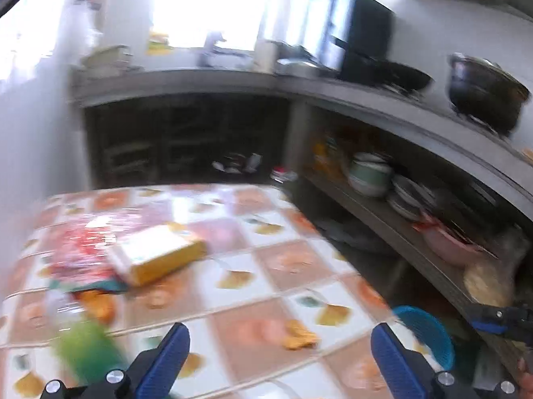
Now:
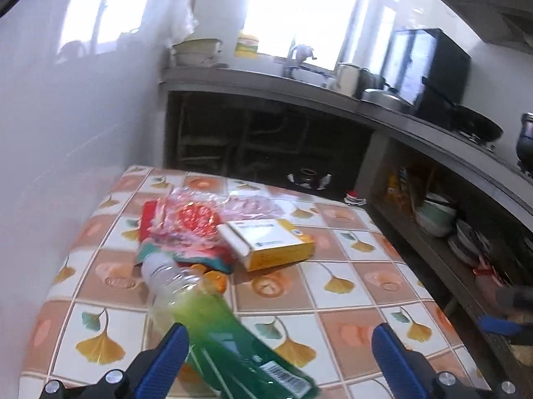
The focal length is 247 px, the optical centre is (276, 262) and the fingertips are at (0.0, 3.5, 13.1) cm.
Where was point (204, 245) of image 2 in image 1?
[101, 268]
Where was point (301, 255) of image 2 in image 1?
[192, 256]
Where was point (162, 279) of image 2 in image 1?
[55, 315]
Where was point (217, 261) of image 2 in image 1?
[111, 282]
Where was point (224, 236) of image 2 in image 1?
[111, 256]
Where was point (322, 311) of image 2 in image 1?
[214, 313]
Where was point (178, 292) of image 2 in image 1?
[62, 325]
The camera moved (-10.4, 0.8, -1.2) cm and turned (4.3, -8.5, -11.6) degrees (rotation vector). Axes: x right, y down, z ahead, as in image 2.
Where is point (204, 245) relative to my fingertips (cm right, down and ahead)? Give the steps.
Match in image 1: (101, 268)
Lens distortion: too large to triangulate
Estimated depth ≈ 34.1 cm
Right of the camera ≈ -10.3 cm
Down from the camera ≈ -2.4 cm
From the fingertips = (right, down, depth) - fingertips = (-10.3, -2.4, 34.1) - (0.0, 3.5, 13.1) = (-10.3, -5.9, 21.0) cm
Between the fingers? no
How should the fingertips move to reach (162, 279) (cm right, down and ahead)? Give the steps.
Match in image 1: (55, 315)
Lens distortion: too large to triangulate
Estimated depth ≈ 21.5 cm
Right of the camera ≈ -10.8 cm
Down from the camera ≈ 1.6 cm
From the fingertips = (right, down, depth) - fingertips = (-10.8, 1.6, 21.5) - (0.0, 3.5, 13.1) = (-10.8, -1.9, 8.4) cm
Between the fingers? no
